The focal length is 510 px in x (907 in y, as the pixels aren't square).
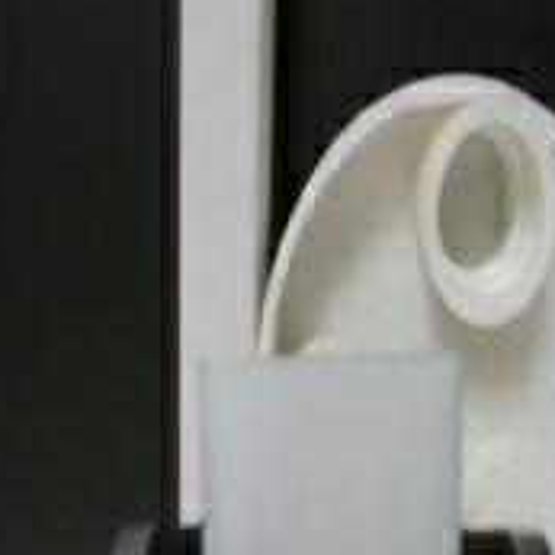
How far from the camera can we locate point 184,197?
13.2cm

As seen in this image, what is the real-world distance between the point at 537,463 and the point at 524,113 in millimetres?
49

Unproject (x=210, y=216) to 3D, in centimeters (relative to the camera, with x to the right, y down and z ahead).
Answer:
(-1.7, -0.9, 13.2)

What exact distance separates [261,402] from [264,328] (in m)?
0.060

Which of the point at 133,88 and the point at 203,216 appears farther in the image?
the point at 133,88

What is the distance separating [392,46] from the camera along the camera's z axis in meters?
0.153

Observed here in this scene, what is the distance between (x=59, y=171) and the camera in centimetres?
16.7

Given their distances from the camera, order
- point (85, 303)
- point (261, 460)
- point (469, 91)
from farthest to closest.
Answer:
point (85, 303), point (469, 91), point (261, 460)

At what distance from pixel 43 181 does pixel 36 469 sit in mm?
56

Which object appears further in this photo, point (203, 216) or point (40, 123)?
point (40, 123)

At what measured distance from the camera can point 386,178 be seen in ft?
0.476

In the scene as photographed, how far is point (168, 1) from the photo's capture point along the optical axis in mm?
159

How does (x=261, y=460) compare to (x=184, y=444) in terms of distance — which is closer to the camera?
(x=261, y=460)

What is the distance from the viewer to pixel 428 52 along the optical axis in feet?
0.499

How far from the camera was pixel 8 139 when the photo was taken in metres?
0.168

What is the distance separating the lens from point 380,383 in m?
0.072

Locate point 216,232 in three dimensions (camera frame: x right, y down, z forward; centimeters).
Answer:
(-1.6, -0.7, 13.2)

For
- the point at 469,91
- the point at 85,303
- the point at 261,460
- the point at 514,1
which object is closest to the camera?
the point at 261,460

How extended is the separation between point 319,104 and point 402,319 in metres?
0.045

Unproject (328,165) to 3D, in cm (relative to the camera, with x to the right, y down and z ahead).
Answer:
(1.3, -1.6, 12.8)

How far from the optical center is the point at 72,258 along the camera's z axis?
16.9 centimetres

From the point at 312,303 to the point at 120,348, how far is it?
0.066 m

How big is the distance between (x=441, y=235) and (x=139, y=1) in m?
0.100
